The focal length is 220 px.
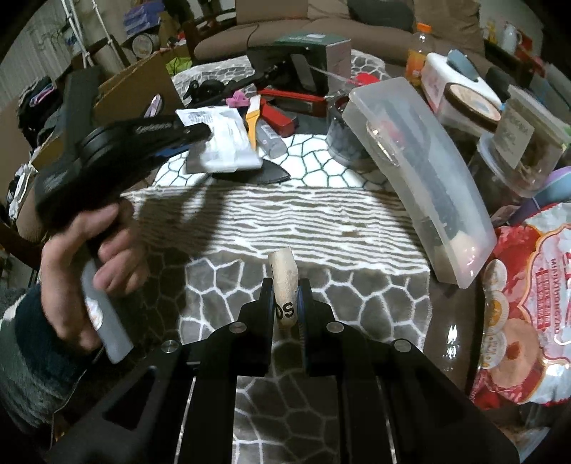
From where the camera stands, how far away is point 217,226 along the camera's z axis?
0.752ft

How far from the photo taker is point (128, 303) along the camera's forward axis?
12.1 centimetres

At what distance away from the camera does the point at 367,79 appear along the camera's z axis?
346 millimetres

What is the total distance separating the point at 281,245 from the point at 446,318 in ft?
0.581

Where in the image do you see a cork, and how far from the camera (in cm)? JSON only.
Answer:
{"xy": [283, 278], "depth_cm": 13.4}

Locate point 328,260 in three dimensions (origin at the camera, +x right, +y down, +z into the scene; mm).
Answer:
(41, 27, 195)

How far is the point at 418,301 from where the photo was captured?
0.162 meters

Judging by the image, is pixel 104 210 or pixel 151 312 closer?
pixel 104 210

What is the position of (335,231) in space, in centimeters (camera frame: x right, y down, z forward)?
(4.9, 0.1, 20.7)

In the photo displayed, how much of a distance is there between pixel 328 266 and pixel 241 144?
162mm

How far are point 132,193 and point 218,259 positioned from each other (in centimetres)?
20.3

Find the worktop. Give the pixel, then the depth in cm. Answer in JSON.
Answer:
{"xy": [285, 221], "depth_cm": 22.0}

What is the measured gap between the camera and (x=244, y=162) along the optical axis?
0.760ft

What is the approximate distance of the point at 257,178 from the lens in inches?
9.88

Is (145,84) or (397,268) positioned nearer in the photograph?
(397,268)

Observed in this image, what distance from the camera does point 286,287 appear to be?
0.131 metres

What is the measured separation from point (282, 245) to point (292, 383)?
0.414ft

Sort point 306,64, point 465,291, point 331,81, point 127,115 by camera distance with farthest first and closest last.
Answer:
point 331,81
point 306,64
point 127,115
point 465,291

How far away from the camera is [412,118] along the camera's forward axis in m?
0.152
